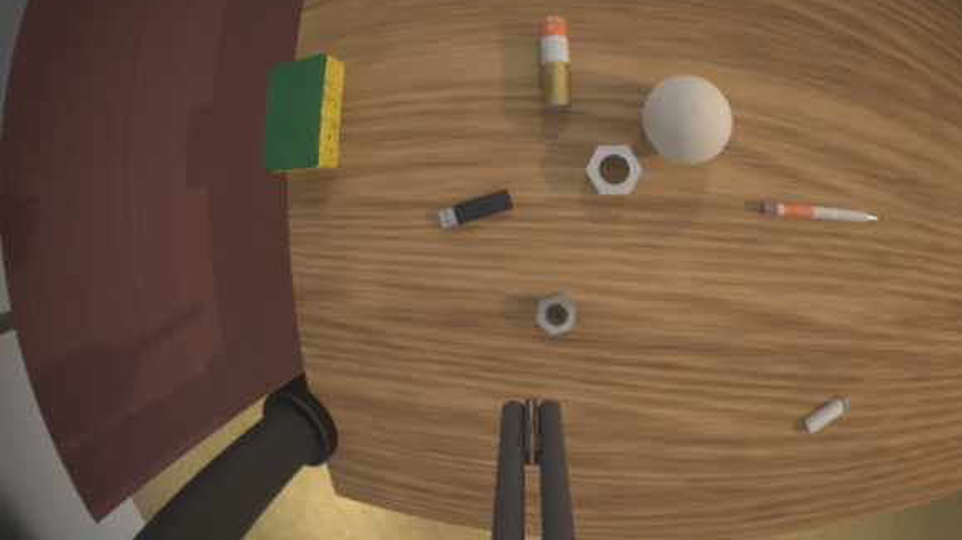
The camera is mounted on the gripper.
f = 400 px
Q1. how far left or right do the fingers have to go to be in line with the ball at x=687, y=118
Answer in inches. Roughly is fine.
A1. right by 3 in

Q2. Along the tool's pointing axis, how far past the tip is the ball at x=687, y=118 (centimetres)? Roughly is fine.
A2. 7 cm

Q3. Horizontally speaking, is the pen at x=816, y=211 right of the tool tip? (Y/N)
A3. Y

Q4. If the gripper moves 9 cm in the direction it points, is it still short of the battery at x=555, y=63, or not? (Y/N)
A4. Y

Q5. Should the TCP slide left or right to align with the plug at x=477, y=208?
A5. left

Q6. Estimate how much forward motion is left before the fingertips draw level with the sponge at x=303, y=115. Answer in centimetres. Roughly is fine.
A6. 13 cm

